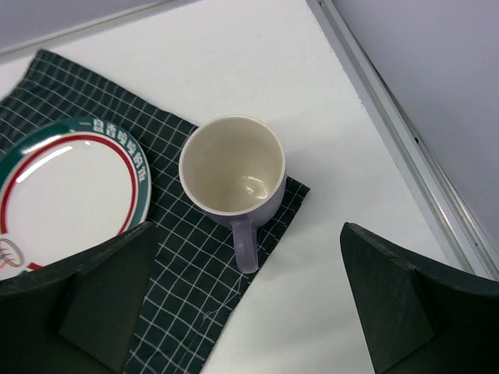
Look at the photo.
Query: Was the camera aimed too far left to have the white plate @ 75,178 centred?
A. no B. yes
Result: A
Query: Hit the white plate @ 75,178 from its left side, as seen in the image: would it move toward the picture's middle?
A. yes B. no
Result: A
